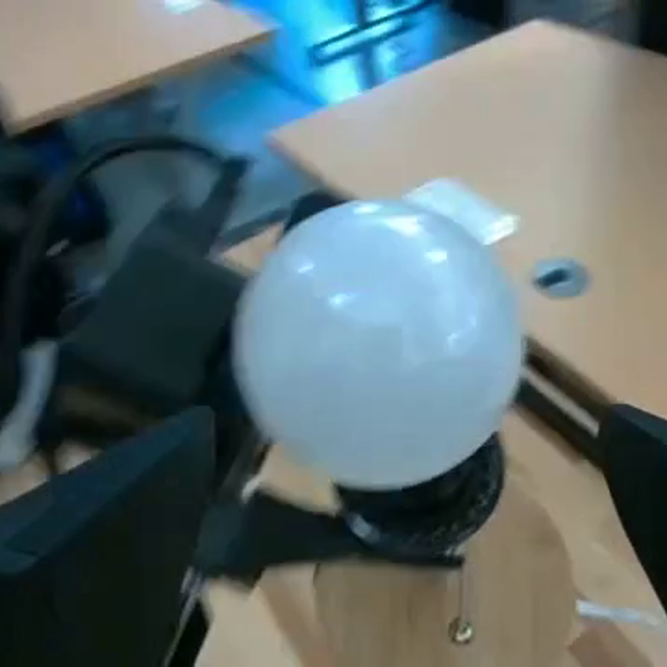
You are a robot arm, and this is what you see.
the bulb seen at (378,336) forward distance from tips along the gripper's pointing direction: 9 mm.
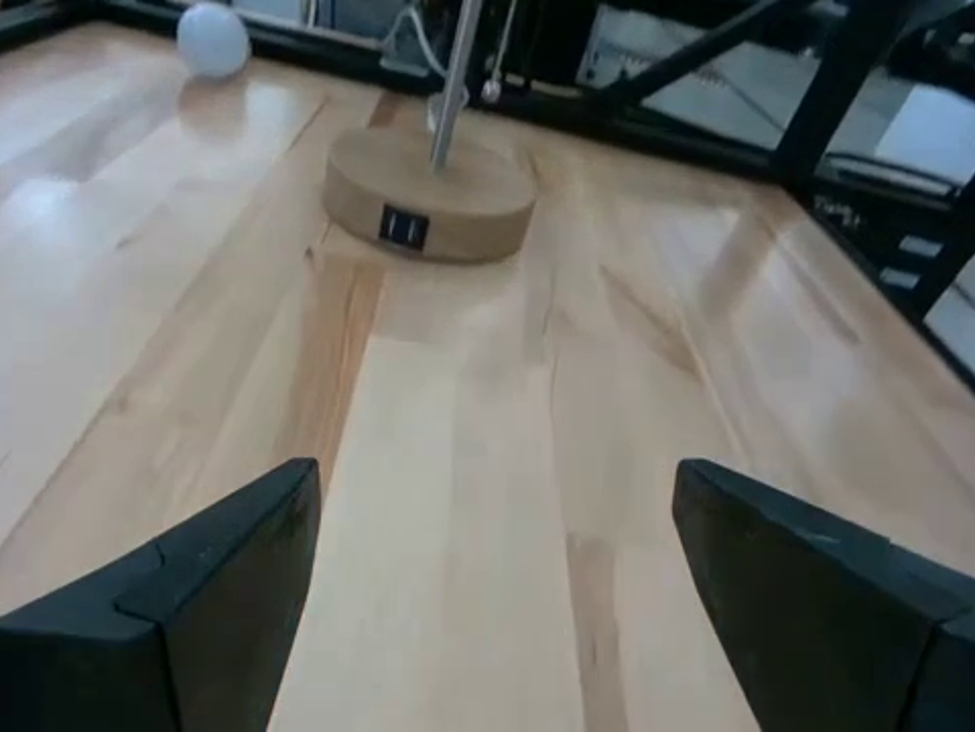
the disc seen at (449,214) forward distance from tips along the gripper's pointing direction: 299 mm.
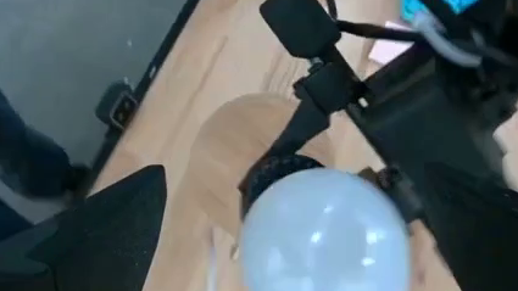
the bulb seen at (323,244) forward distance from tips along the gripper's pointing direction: 8 mm.
